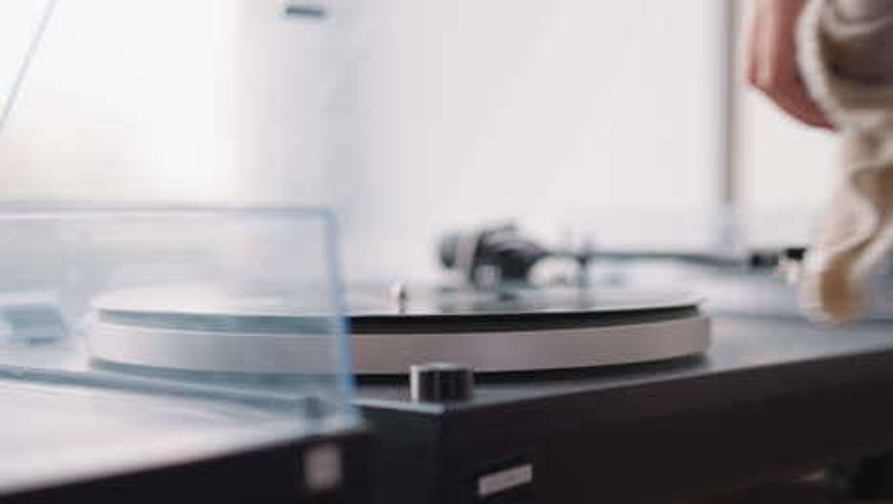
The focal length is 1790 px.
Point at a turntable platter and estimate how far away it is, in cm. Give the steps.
Pixel: (397, 327)
Edges: (88, 333), (706, 327)
Size in pixels = √((706 - 88)² + (333 - 327)²) = 618 px
Real size ≈ 30.5 cm
Distance from the camera = focal length × real size / size in pixels = 1790 × 30.5 / 618 = 88.3 cm
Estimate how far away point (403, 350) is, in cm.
86.7
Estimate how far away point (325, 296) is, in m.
0.773
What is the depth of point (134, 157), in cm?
108.5
